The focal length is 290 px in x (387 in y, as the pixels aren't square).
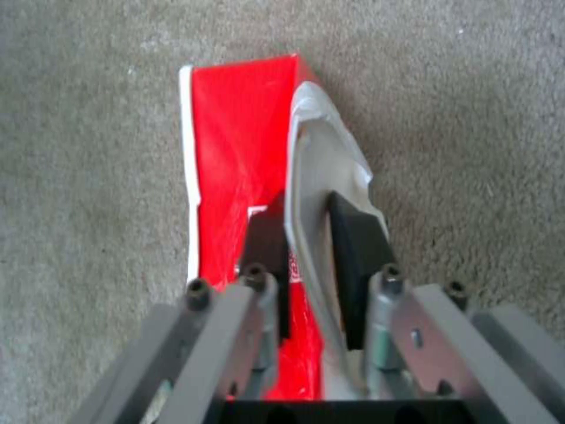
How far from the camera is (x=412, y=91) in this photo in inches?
7.35

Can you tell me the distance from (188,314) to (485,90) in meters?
0.205

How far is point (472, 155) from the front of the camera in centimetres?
18.2

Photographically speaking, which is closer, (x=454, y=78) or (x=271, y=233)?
(x=271, y=233)

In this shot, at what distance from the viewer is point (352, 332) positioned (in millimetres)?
96

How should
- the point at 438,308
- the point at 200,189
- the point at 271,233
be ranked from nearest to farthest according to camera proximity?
the point at 438,308 < the point at 271,233 < the point at 200,189

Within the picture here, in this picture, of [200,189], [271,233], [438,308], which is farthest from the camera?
[200,189]

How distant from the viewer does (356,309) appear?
0.311 ft

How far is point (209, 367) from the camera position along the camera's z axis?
0.191ft

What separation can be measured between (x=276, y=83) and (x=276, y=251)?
0.268 feet

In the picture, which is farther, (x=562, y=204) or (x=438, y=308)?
(x=562, y=204)

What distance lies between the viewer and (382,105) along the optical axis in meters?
0.188

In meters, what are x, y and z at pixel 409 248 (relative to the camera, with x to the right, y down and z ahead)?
(0.081, 0.018, 0.181)

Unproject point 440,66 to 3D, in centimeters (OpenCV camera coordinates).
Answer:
(10.3, -7.1, 18.6)

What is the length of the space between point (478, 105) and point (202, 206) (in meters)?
0.182

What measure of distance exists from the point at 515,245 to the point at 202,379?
201 mm

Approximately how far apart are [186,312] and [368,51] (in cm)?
17.1

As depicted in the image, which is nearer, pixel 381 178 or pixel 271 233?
pixel 271 233

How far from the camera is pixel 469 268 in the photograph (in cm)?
17.9

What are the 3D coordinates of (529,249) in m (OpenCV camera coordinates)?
(0.153, 0.019, 0.174)

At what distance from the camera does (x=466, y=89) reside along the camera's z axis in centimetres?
18.4

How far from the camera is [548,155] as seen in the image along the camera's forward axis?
177mm
